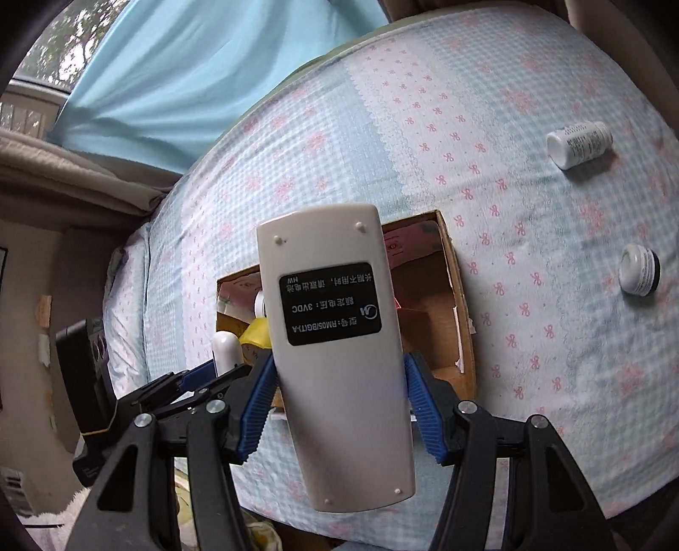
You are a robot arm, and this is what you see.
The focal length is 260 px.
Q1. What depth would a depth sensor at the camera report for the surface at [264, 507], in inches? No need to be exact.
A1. ~15 inches.

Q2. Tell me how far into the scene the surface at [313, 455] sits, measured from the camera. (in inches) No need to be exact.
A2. ~4 inches.

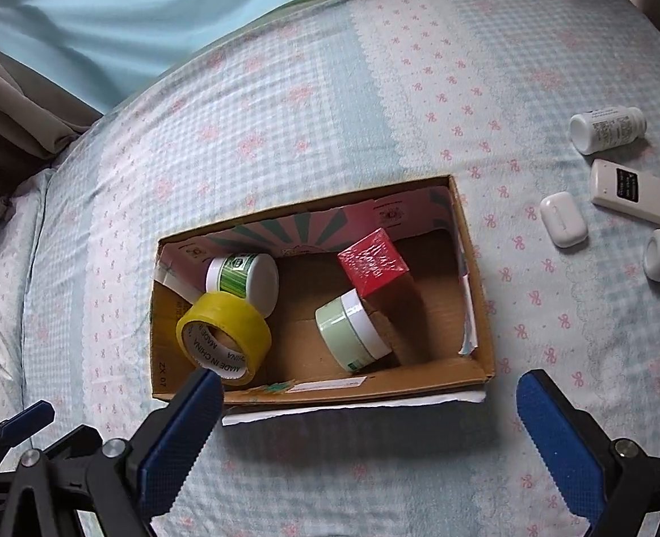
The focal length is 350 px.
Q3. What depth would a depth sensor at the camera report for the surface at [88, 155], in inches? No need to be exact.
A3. ~27 inches.

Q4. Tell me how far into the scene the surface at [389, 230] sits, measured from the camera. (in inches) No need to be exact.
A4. ~13 inches.

